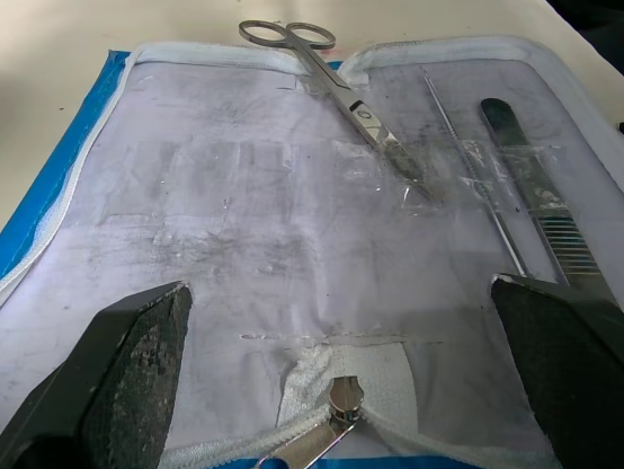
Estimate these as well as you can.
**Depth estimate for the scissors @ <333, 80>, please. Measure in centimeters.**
17.8 cm

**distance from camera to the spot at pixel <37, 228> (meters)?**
0.126 m

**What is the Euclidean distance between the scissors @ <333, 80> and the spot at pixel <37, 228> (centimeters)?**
11.8 cm

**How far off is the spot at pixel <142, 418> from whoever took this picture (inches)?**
2.7 in

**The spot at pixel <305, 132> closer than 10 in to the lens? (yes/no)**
yes

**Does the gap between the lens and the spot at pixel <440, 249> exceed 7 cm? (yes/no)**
yes

